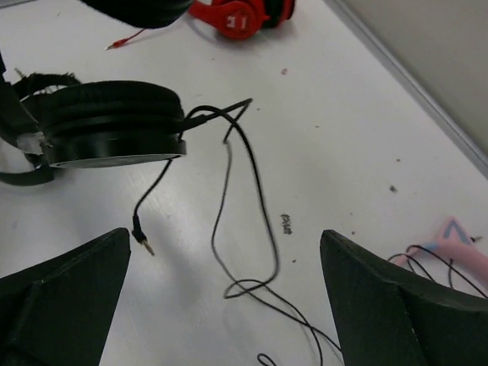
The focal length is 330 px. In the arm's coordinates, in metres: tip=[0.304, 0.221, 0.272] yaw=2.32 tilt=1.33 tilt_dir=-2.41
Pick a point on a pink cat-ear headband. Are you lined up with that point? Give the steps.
Pink cat-ear headband: at (453, 244)
Going straight down, the gripper lands at: (210, 309)
Gap right in the picture ≈ 0.299 m
Gap up in the picture ≈ 0.078 m
Picture right, in the arm's axes = (cos(yaw), sin(yaw)) = (cos(2.32), sin(2.32)) = (-0.681, 0.732)
Picture up, in the arm's axes = (-sin(yaw), cos(yaw)) = (-0.732, -0.681)
Move = gap right · picture right + gap up · picture up = 0.299 · (-0.681, 0.732) + 0.078 · (-0.732, -0.681) = (-0.261, 0.166) m
Target = tip + move = (0.304, 0.221) + (-0.261, 0.166) = (0.043, 0.387) m
Distance to move = √((-0.261)² + 0.166²) = 0.309 m
Lined up (within 0.02 m)? 0.309 ≥ 0.02, so no
